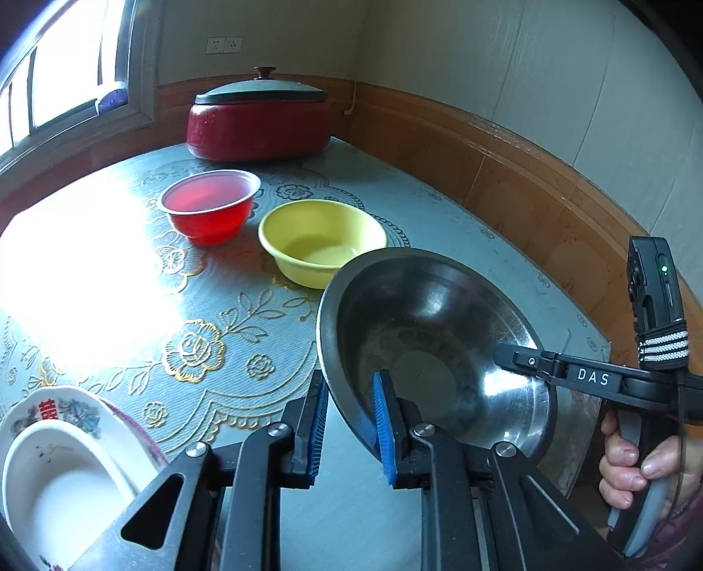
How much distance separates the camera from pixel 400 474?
0.213 feet

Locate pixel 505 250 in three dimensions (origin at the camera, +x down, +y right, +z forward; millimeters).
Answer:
(-90, 255, 386)

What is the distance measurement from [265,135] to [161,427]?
0.471 m

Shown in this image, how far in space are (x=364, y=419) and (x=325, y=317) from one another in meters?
0.056

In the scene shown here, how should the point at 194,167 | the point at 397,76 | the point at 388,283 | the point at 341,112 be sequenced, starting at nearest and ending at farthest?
the point at 388,283, the point at 194,167, the point at 397,76, the point at 341,112

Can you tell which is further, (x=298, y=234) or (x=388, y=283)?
(x=298, y=234)

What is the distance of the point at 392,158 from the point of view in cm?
134.1

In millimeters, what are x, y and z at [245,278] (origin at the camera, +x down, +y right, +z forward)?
(-25, -99, 242)

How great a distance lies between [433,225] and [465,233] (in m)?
0.060

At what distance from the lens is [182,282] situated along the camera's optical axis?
223mm

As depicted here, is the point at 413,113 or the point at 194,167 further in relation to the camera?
the point at 413,113

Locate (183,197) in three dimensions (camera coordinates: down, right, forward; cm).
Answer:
(-12.7, -19.5, 25.5)

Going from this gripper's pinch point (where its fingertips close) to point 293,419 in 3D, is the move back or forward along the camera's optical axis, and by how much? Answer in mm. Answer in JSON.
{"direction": "back", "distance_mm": 44}

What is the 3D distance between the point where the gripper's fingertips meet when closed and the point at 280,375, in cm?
7.5

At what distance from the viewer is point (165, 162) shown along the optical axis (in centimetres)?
43.0

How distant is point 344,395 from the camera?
0.113 metres

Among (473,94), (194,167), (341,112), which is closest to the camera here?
(194,167)

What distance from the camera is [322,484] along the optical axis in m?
0.139

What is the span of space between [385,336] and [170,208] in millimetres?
258

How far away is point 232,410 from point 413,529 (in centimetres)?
14.3

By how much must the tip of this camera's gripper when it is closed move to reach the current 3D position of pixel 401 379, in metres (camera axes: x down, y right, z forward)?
(0.016, 0.035, 0.046)

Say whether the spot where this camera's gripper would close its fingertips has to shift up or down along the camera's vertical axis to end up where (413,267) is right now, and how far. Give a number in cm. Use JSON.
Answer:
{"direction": "up", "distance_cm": 6.3}

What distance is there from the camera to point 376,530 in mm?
122

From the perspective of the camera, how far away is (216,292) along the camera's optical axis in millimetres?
224

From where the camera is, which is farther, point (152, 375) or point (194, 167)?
point (194, 167)

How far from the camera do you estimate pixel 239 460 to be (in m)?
0.061

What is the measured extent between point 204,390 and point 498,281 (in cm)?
34.9
